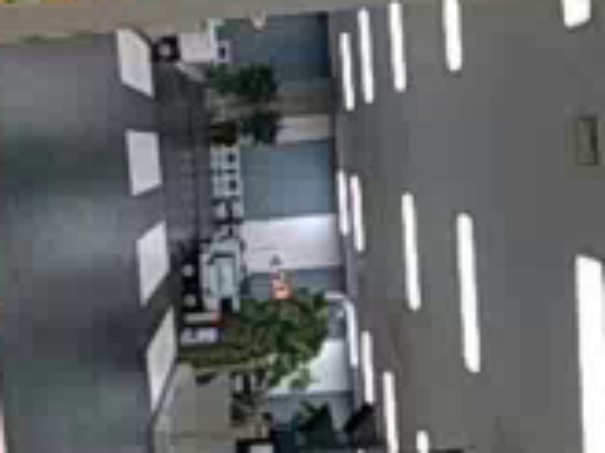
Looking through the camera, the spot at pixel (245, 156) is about 1099.9 centimeters away.
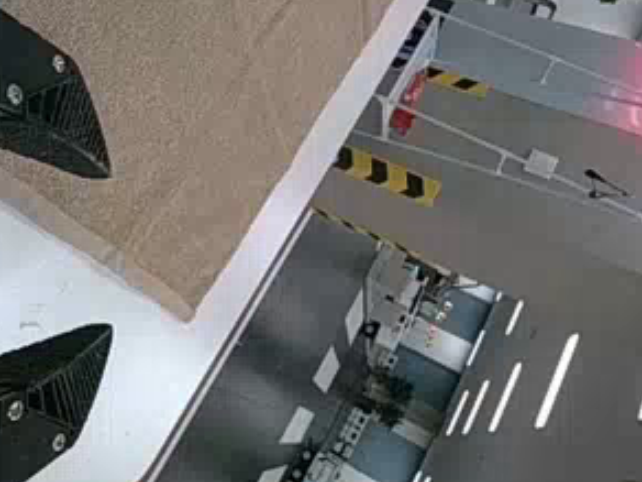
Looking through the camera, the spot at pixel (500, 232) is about 228.7 centimeters away.
